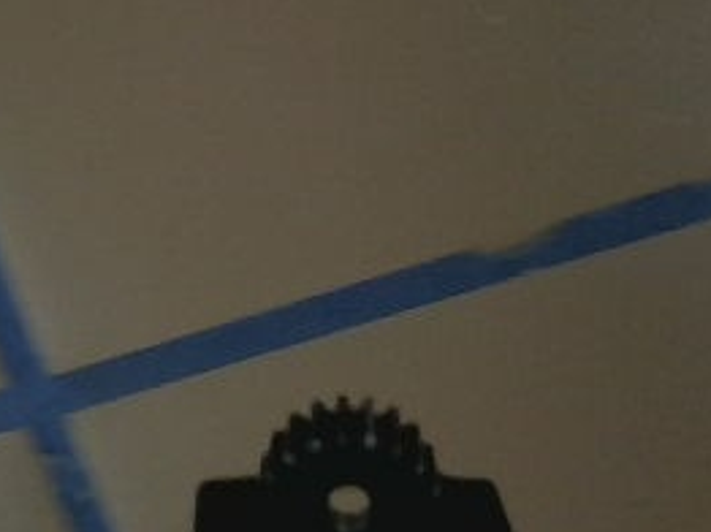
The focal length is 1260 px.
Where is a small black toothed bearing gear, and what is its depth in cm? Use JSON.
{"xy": [351, 473], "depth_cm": 15.4}
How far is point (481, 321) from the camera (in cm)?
29.2
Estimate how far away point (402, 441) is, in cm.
15.6
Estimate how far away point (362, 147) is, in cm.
28.3
